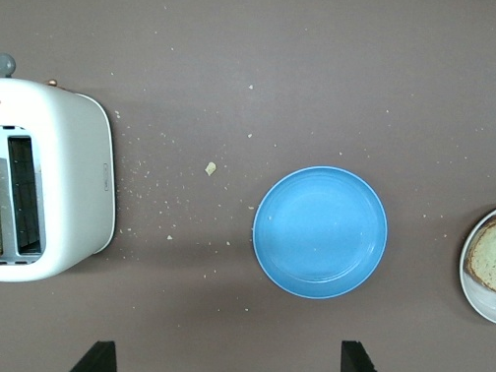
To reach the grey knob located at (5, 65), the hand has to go left.
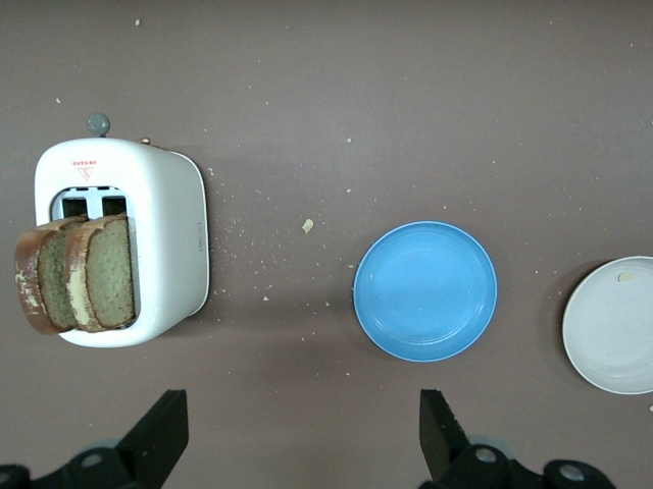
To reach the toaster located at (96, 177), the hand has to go left.
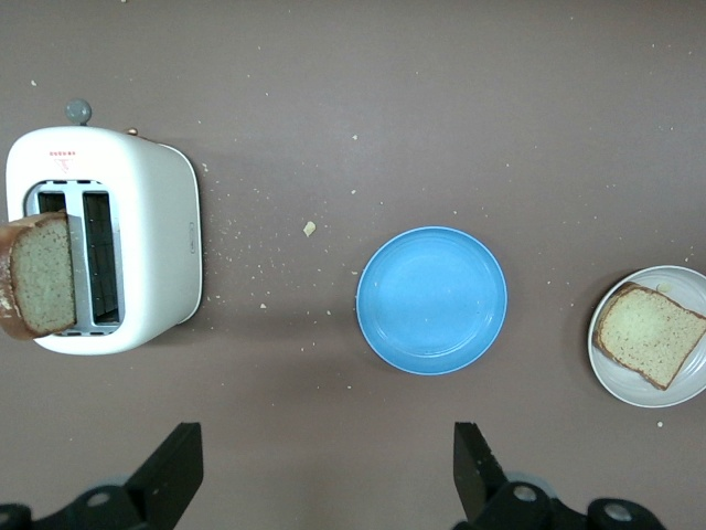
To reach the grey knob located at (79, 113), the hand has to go left.
